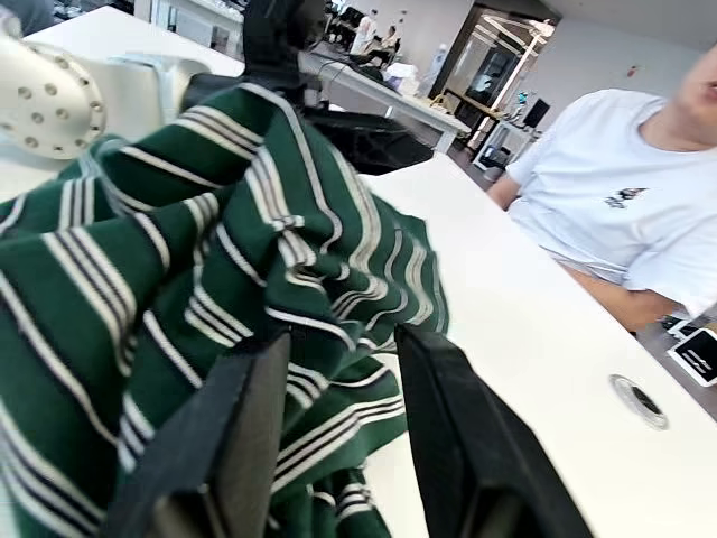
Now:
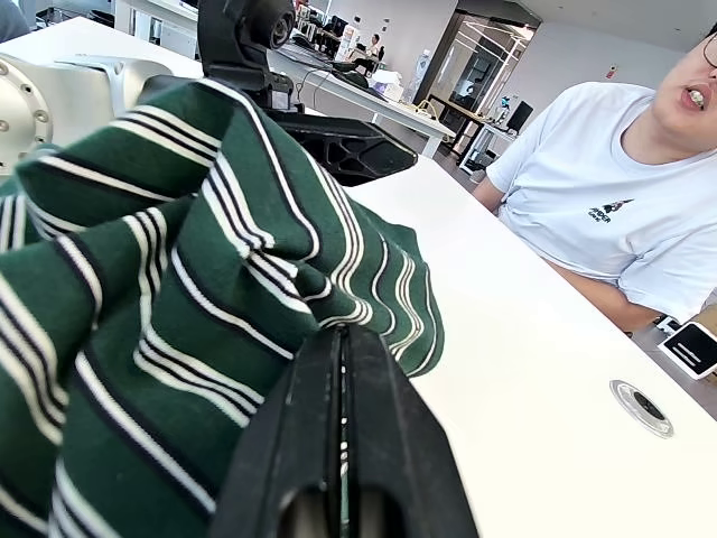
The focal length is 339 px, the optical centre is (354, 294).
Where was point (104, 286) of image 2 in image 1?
[172, 255]
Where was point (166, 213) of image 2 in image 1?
[218, 197]
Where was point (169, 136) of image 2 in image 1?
[221, 133]
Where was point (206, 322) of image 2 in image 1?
[251, 287]
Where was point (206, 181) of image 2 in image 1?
[248, 171]
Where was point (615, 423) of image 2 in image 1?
[612, 413]
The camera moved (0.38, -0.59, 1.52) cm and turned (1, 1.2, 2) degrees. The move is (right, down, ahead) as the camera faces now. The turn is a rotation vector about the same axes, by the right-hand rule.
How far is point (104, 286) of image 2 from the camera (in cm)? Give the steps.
In image 1: (172, 255)
Lens distortion: small
Without the rotation = (172, 255) rotated by (-1, -1.2, -2) degrees = (162, 267)
Shift in x = 162 - 104 = 58 px
Pixels from centre = 162 - 354 = -192 px
Depth = (focal length × move right - pixels from centre × move ahead) / shift = (339 × 0.38 - (-192) × 1.52) / 58 = (128.82 - (-291.84)) / 58 = 420.66 / 58 = 7.3 cm
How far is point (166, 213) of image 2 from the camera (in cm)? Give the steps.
In image 1: (218, 197)
Lens distortion: small
Without the rotation = (218, 197) rotated by (-1, -1.2, -2) degrees = (207, 207)
Shift in x = 207 - 166 = 41 px
Pixels from centre = 207 - 354 = -147 px
Depth = (focal length × move right - pixels from centre × move ahead) / shift = (339 × 0.38 - (-147) × 1.52) / 41 = (128.82 - (-223.44)) / 41 = 352.26 / 41 = 8.6 cm
